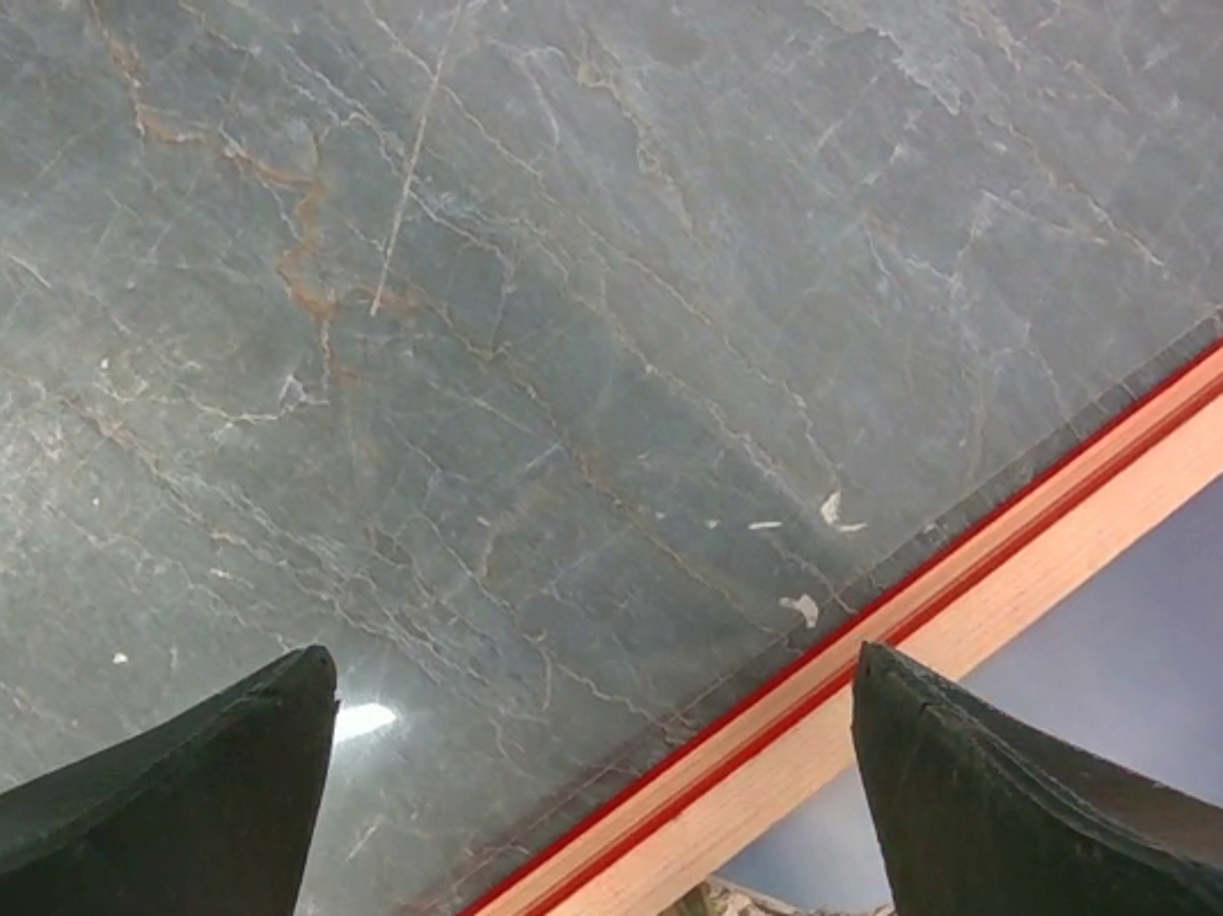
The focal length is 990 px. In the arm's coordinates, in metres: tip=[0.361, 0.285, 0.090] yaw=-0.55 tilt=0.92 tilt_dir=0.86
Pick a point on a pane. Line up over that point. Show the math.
Pane: at (140, 395)
Going straight down, the gripper lands at: (522, 634)
Offset right in the picture ≈ -0.083 m
Offset up in the picture ≈ 0.053 m
Picture right, in the arm's axes = (cos(yaw), sin(yaw)) = (cos(-0.55), sin(-0.55)) = (0.853, -0.523)
Picture up, in the arm's axes = (-sin(yaw), cos(yaw)) = (0.523, 0.853)
Move = offset right × picture right + offset up × picture up = -0.083 × (0.853, -0.523) + 0.053 × (0.523, 0.853) = (-0.043, 0.089) m
New position = tip + move = (0.361, 0.285) + (-0.043, 0.089) = (0.318, 0.374) m
Length of the move = √((-0.043)² + 0.089²) = 0.099 m
Lined up to begin with (within 0.02 m)? 0.099 ≥ 0.02, so no
